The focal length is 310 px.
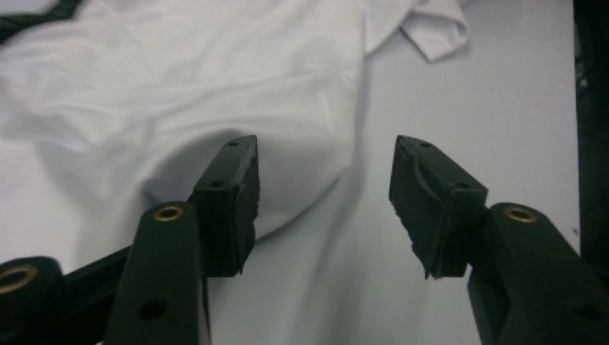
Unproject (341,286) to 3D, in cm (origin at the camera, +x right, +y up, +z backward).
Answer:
(1.5, -4.6, -12.6)

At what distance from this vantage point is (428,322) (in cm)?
11.7

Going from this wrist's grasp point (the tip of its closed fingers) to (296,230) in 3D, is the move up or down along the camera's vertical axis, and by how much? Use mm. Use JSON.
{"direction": "down", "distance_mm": 24}

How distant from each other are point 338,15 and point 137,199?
17.6cm

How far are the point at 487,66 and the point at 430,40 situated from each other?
39 mm

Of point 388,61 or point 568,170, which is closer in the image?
point 568,170

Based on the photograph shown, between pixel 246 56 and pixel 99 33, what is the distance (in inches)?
4.66

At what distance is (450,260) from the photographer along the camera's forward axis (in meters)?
0.079

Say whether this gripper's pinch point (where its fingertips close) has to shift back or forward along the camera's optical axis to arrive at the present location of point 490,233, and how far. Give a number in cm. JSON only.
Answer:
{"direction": "back", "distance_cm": 4.3}

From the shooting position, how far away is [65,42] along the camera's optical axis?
22.2cm

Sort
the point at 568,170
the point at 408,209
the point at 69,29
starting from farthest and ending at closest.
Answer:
the point at 69,29
the point at 568,170
the point at 408,209

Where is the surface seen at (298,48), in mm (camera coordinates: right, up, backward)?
(-4, 80, -200)

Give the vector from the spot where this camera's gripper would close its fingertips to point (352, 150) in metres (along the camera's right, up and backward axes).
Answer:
(0.014, 0.013, -0.046)

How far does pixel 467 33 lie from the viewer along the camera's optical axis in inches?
7.91

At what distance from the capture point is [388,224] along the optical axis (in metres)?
0.138

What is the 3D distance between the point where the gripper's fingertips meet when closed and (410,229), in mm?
32

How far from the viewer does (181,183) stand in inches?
6.03

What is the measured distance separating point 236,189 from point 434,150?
6.1 cm

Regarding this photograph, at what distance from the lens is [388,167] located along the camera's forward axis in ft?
0.503

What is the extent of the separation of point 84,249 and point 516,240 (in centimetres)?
16.3

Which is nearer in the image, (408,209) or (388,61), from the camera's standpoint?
(408,209)

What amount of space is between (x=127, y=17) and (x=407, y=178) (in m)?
0.245

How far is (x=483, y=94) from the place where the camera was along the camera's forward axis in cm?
17.5

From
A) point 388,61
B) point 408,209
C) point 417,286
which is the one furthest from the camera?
point 388,61

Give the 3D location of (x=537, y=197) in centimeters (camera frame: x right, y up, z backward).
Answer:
(10.6, -1.1, -14.1)

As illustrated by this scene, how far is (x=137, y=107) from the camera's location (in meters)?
0.183

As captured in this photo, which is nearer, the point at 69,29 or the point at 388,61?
the point at 388,61
